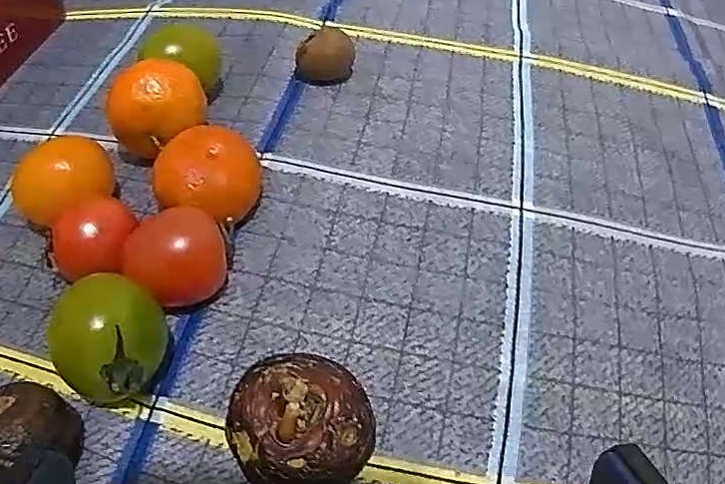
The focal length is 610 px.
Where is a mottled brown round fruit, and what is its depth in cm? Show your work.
Location: (299, 419)
Edges: (227, 430), (374, 421)
Span in pixels = sqrt((374 - 227)^2 + (430 - 421)^2) = 147 px
True span ≈ 3.9 cm
Depth = focal length * true span / span in pixels = 610 * 3.9 / 147 = 16.2 cm
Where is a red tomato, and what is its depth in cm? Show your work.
Location: (173, 256)
Edges: (140, 223), (220, 287)
Span in pixels = sqrt((220 - 140)^2 + (287 - 223)^2) = 102 px
True span ≈ 3.2 cm
Depth = focal length * true span / span in pixels = 610 * 3.2 / 102 = 19.1 cm
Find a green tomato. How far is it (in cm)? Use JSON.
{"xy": [106, 324], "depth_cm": 15.7}
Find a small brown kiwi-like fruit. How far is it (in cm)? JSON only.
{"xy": [12, 419], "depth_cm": 14.6}
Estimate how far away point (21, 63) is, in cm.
30.0
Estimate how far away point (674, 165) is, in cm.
24.2
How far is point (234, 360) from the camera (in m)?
0.19
